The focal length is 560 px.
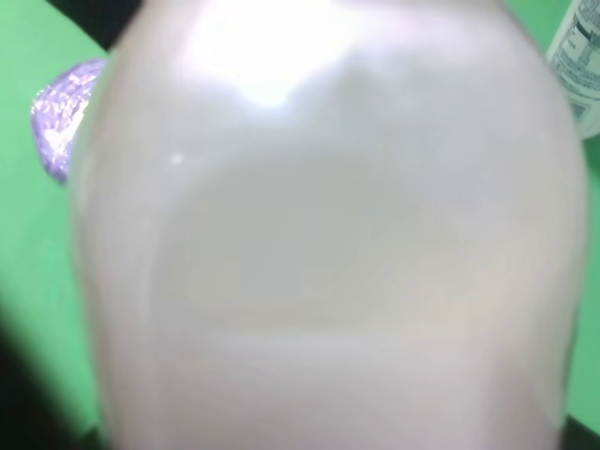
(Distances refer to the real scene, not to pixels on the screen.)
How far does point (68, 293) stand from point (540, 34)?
32.6cm

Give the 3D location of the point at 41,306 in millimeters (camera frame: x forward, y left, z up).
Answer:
(318, 143, -43)

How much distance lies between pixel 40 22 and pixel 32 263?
0.609 ft

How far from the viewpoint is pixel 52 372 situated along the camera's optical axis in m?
0.304

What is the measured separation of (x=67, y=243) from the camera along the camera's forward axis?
333 mm

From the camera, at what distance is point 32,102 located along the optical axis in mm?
377

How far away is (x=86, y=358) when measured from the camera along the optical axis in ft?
1.007

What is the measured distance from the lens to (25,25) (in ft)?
1.327

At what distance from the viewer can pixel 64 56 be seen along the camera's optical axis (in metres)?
0.390

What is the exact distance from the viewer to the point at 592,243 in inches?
12.05

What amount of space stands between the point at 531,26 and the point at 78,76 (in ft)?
0.915

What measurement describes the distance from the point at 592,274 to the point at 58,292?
290 mm

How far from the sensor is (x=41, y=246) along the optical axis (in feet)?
1.093

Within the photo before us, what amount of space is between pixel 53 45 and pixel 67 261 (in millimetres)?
164

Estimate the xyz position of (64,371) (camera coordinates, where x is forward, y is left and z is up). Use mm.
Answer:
(304, 124, -76)

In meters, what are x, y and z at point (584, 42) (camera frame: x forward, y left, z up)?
(0.255, -0.128, 0.084)

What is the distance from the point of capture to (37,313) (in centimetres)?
31.7
